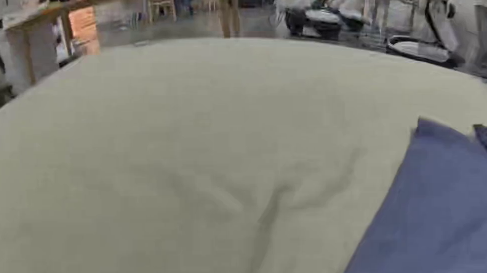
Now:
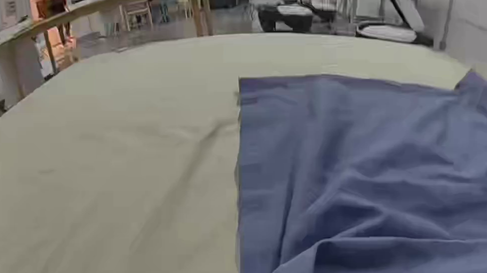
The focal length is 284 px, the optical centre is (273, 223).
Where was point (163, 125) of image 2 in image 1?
[183, 168]
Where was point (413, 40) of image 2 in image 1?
[446, 61]
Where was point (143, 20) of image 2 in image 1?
[166, 11]
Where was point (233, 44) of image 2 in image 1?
[267, 51]
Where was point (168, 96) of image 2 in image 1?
[190, 118]
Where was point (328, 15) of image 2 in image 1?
[356, 24]
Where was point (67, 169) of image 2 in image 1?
[51, 221]
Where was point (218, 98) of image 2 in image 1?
[257, 131]
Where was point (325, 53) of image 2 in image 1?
[375, 76]
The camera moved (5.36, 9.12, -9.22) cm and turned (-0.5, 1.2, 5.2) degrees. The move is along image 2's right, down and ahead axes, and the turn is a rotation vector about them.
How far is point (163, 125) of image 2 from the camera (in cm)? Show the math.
Same point in image 1: (183, 168)
Lens distortion: too large to triangulate
Estimated depth ≈ 37.7 cm
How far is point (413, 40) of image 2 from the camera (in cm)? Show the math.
Same point in image 1: (446, 61)
Lens distortion: too large to triangulate
Estimated depth ≈ 196.0 cm
